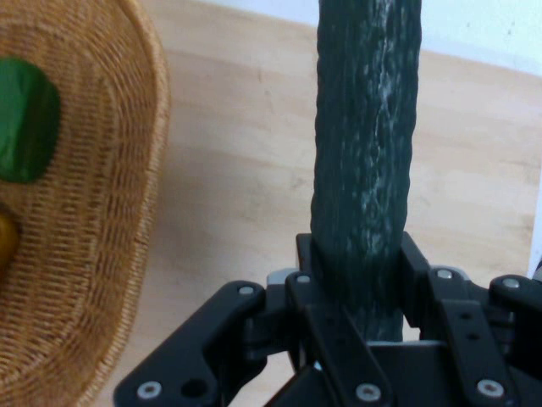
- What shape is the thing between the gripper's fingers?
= Long and cylindrical
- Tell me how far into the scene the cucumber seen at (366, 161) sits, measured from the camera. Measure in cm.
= 16.3
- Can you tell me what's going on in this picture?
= A black gripper is at a long, dark green cucumber above a pale wooden surface, with a woven basket holding produce off to the left.
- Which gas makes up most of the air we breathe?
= Nitrogen
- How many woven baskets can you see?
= There is one woven basket.
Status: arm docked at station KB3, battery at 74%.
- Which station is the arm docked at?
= Station KB3
